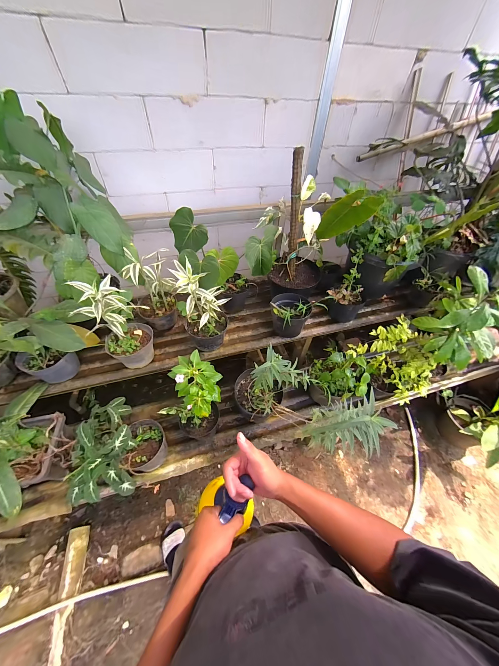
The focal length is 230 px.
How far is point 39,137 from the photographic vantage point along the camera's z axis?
777mm

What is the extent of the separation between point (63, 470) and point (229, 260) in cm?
106.9

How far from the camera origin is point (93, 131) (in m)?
1.116

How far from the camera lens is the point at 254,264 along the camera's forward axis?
3.047ft

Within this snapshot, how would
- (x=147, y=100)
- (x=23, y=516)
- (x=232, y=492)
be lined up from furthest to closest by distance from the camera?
(x=147, y=100) → (x=23, y=516) → (x=232, y=492)

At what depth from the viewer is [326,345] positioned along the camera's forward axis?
6.516 feet

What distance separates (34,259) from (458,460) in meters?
2.340

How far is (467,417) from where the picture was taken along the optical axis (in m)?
1.344

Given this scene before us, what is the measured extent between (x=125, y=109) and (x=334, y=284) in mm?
1329

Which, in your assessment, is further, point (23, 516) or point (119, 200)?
point (119, 200)

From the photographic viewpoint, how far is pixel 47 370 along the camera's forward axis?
2.776 ft

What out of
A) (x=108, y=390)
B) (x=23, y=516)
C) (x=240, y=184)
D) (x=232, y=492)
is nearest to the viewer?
(x=232, y=492)

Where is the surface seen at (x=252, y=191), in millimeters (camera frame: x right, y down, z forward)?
(17, -939, 1537)

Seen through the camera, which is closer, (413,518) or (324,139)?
(413,518)

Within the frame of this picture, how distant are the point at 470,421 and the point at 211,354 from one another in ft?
5.031

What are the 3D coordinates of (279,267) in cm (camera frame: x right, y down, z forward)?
(15.3, -33.7, 119.2)

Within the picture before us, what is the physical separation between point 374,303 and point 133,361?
4.241 feet

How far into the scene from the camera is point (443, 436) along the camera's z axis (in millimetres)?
1490

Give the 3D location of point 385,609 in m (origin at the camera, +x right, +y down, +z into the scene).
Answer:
(0.127, 0.258, 0.216)

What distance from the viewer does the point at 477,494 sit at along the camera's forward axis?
130.3 cm

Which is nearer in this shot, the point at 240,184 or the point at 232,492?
the point at 232,492

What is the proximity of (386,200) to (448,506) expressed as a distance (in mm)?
1642

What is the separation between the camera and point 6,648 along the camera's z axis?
932 millimetres
